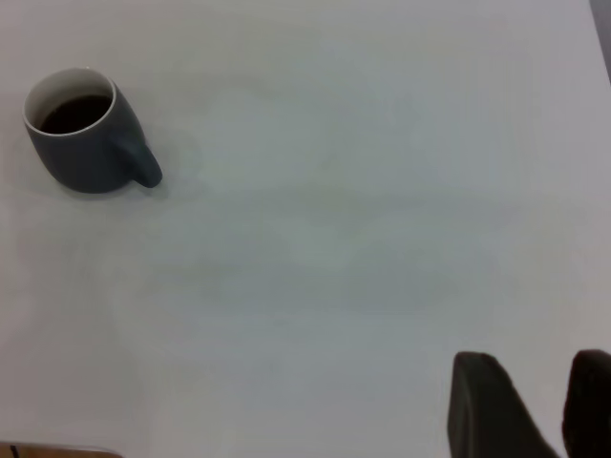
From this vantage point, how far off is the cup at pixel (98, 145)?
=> Approx. 51.1 centimeters
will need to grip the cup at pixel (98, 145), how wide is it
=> Approx. 9.1 centimeters
